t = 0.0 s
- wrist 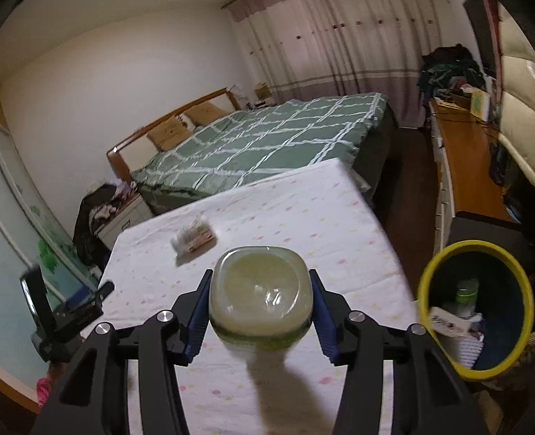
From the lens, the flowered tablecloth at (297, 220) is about 14.3 inches away.
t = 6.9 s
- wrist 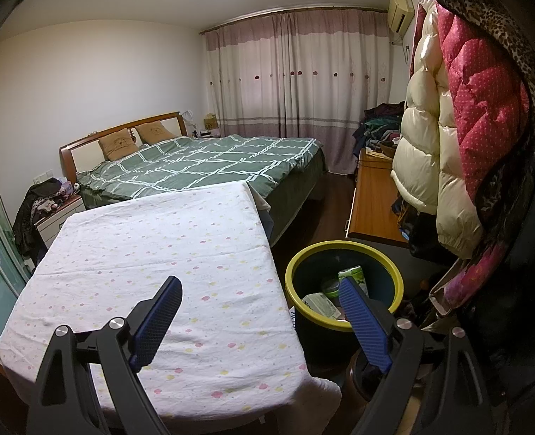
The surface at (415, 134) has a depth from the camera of 14.2 inches.
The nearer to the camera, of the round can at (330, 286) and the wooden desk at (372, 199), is the round can.
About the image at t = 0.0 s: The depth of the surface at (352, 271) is 9.9 inches.
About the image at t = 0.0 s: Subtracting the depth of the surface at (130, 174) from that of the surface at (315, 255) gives -64.7 inches.
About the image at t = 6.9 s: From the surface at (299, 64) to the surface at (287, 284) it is 122.4 inches.
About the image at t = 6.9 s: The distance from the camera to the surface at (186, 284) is 12.3 inches.
